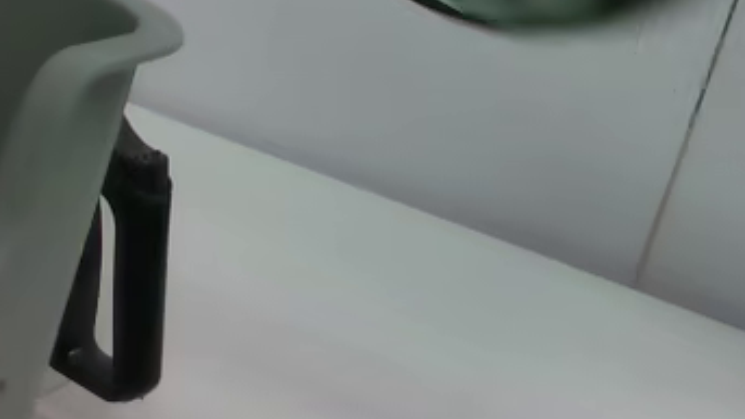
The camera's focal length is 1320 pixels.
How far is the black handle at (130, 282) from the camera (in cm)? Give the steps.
Physical size ≈ 8.9 cm
Edge pixels: (98, 395), (166, 157)
Size in the image = √((166 - 98)² + (395 - 157)²) = 248 px
Distance = focal length × physical size / size in the image = 1320 × 8.9 / 248 = 47.4 cm
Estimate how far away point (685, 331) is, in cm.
78.6
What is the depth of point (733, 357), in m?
0.769
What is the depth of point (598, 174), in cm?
85.8
